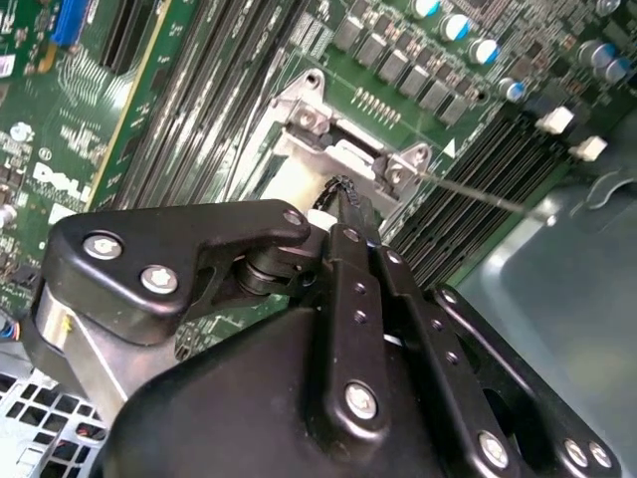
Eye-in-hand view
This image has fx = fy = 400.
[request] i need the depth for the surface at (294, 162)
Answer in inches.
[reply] 6.6
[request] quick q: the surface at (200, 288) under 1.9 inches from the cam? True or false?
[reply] false
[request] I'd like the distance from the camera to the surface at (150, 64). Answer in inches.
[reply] 5.0
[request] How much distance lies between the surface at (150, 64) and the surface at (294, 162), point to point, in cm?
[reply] 6.4
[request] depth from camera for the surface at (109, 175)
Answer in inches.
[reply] 5.9
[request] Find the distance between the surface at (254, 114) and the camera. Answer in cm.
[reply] 16.2
